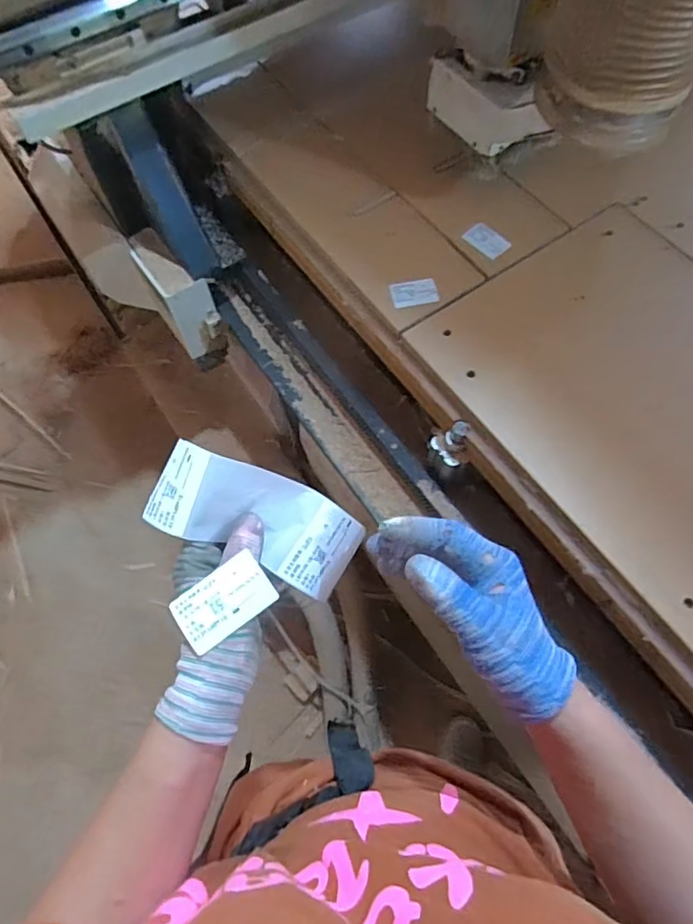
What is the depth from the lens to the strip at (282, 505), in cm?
37.9
